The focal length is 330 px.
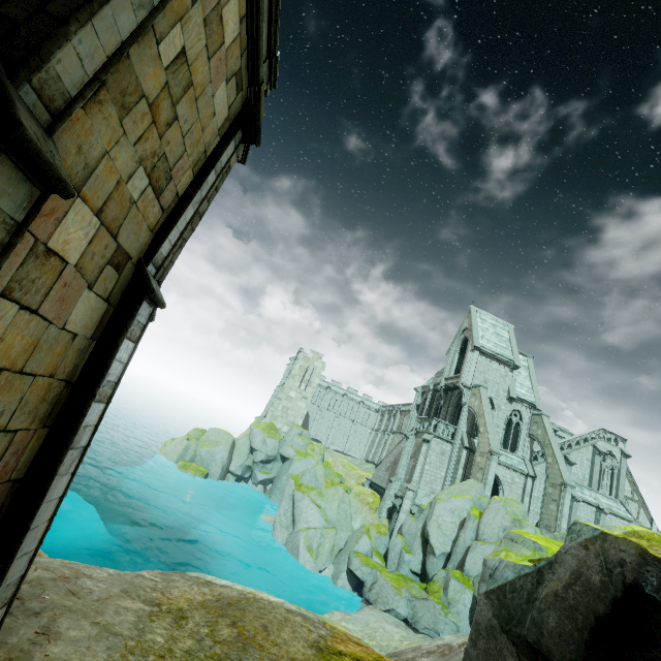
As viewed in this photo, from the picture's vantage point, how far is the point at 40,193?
3.25 meters

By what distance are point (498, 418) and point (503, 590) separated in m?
28.2

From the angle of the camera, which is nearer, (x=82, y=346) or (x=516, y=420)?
(x=82, y=346)

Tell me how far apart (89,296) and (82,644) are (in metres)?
5.84

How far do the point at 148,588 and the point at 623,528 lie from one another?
1236 centimetres

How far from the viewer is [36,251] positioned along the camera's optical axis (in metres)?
3.88

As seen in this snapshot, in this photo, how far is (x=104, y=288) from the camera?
548 centimetres

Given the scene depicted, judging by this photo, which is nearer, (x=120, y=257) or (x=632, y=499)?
(x=120, y=257)

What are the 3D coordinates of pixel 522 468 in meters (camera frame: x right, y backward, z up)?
(17.74, -30.61, -12.77)

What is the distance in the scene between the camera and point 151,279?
6.29 m

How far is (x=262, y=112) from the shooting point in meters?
8.38

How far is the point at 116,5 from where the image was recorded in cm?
349

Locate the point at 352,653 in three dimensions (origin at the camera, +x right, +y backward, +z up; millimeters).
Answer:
(581, -8648, -8446)

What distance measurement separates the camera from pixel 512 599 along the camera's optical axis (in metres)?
6.98

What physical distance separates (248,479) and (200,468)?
8805 millimetres

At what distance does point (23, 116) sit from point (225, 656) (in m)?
9.44

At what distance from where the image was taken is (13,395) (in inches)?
170

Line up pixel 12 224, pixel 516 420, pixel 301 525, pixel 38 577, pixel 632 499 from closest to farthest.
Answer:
1. pixel 12 224
2. pixel 38 577
3. pixel 301 525
4. pixel 516 420
5. pixel 632 499

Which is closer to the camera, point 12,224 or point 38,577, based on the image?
point 12,224

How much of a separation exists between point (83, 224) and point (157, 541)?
3063cm

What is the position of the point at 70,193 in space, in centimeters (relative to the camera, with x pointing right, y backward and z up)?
(-266, -339, 140)

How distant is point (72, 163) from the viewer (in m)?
3.95

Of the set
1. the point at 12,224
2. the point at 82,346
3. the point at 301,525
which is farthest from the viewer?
the point at 301,525
